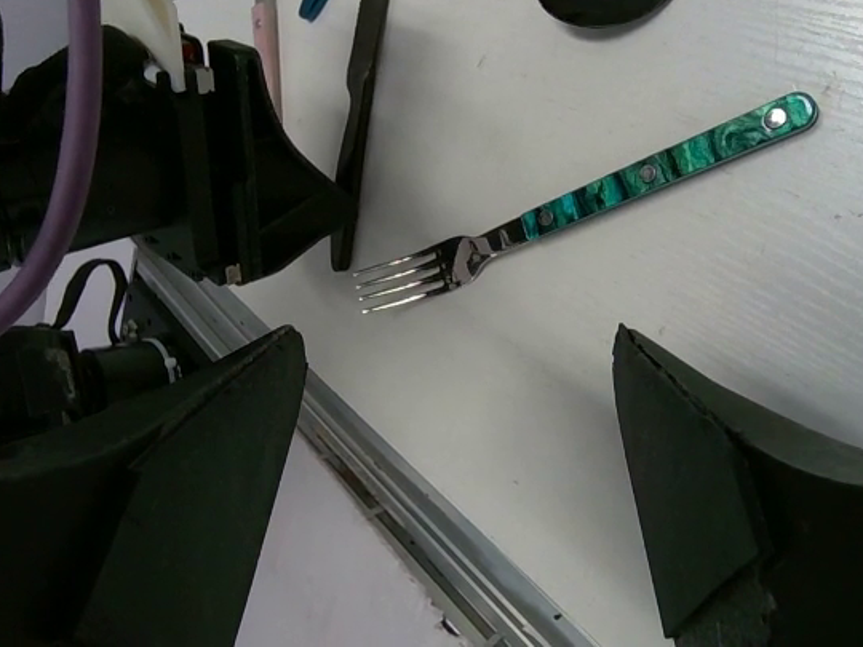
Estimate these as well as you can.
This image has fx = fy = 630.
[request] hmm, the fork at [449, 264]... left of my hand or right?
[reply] Left
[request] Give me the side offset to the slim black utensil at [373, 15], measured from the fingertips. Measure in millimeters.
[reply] 54 mm left
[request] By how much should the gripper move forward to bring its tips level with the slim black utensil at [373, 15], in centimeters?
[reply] 23.0 cm
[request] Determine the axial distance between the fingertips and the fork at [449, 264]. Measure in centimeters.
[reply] 11.1 cm
